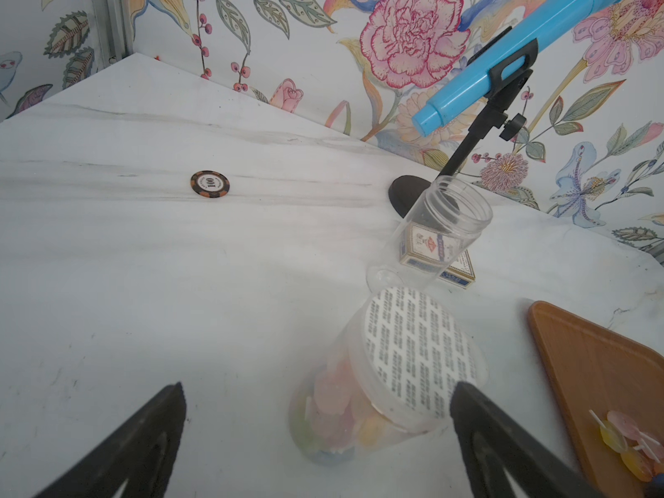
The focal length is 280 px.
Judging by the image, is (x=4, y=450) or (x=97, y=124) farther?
(x=97, y=124)

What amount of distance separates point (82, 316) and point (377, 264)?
0.832 feet

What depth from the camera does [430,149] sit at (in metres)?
0.553

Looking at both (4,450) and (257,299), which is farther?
(257,299)

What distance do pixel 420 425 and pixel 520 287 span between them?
14.33 inches

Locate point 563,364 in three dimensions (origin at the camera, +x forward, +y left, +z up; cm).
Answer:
(32.0, -25.3, -11.8)

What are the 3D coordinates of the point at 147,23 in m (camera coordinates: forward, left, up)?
(0.427, 0.298, 0.341)

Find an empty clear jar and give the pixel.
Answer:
(438,233)

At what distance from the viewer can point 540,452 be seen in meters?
0.067

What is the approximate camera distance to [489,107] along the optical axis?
12.89 inches

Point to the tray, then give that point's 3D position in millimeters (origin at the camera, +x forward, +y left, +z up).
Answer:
(597, 366), at (339, -305, -126)

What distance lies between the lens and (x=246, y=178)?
1.080 feet

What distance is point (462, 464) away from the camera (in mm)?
217

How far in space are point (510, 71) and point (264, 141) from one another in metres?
0.294

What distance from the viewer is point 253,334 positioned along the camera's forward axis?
219mm

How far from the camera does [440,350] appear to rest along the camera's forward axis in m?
0.119

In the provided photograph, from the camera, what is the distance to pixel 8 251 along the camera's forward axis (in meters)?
0.190

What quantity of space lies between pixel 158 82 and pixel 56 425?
0.413 metres

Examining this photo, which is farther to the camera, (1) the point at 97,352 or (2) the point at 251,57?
(2) the point at 251,57

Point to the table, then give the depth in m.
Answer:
(97,280), 0.201 m
